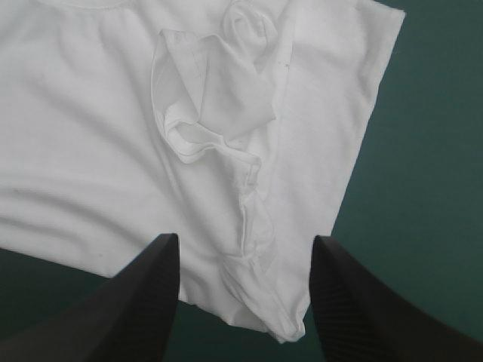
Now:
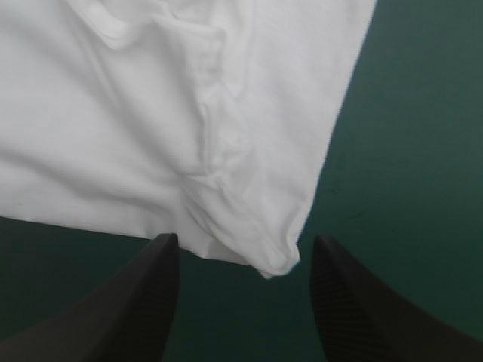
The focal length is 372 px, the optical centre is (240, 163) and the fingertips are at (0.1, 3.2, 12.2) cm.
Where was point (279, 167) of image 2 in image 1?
[292, 255]
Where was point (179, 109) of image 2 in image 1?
[226, 208]
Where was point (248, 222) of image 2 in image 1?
[269, 295]
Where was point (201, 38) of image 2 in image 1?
[245, 162]
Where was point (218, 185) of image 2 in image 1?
[250, 264]
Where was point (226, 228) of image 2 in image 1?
[254, 297]
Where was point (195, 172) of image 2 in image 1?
[234, 253]
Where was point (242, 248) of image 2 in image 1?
[264, 314]
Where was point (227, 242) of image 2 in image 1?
[253, 309]
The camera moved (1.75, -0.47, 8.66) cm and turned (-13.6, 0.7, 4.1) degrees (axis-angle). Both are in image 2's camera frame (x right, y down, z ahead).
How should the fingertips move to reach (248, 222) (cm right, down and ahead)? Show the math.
Match in image 1: (269, 295)
Lens distortion: small
With the camera's turn undone = (269, 295) rotated by (13.6, -0.7, -4.1) degrees = (269, 200)
Shift in y = 200 - 222 = -22 px
Pixels from centre = 200 - 163 = 37 px
Depth = (focal length * move down - pixels from centre * move ahead) / shift = (372 * (-0.47) - 37 * 8.66) / (-22) = (-174.84 - 320.42) / (-22) = -495.26 / (-22) = 22.5 cm
Right of the camera = (x - centre x) * depth / focal length = (248 - 240) * 22.5 / 372 = 0.5 cm
Down from the camera = (y - centre y) * depth / focal length = (222 - 163) * 22.5 / 372 = 3.6 cm
From the fingertips = (right, down, depth) - fingertips = (0.5, 3.6, 22.5) - (0.1, 3.2, 12.2) = (0.4, 0.4, 10.3) cm
Would closing now pinch that exact spot? no
